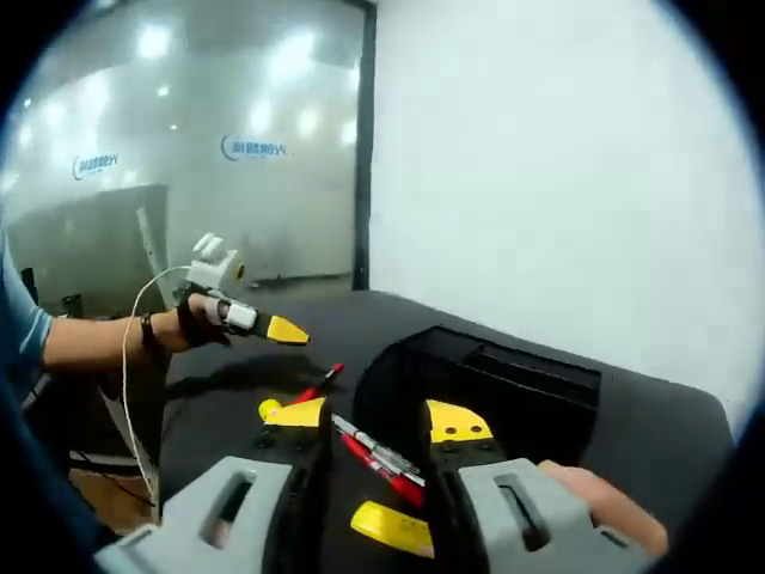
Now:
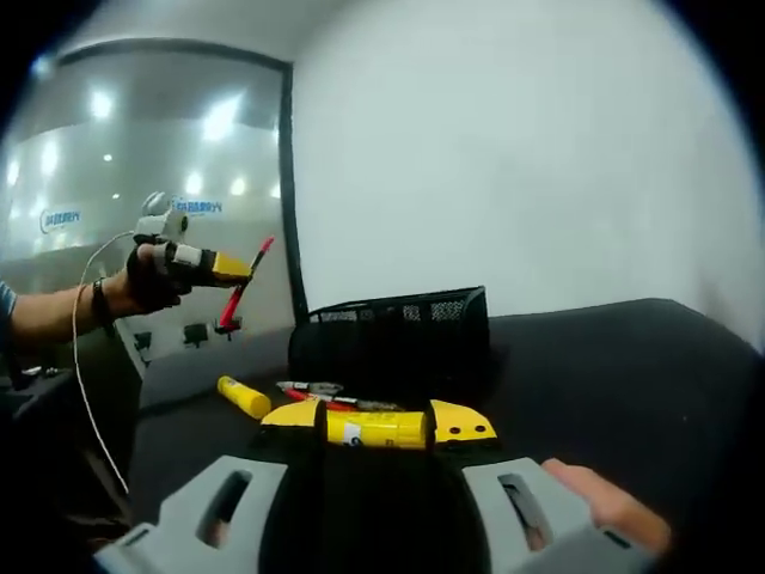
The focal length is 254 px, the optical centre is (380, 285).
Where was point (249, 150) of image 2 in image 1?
[322, 88]
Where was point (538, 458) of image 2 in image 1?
on the gripper
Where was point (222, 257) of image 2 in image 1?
moved
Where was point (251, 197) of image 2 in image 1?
[321, 140]
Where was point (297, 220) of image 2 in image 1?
[371, 172]
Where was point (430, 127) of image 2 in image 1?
[549, 107]
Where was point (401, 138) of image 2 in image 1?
[511, 109]
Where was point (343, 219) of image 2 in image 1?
[428, 185]
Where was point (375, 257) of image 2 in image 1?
[459, 239]
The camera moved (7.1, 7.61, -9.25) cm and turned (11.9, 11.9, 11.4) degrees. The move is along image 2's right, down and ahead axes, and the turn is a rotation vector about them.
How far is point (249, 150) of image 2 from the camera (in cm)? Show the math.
Match in image 1: (322, 88)
Lens distortion: too large to triangulate
Depth by eye: about 91.8 cm
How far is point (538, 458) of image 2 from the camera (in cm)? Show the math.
Match in image 1: it moves with the camera, so can't triangulate
Depth by eye: about 10.3 cm
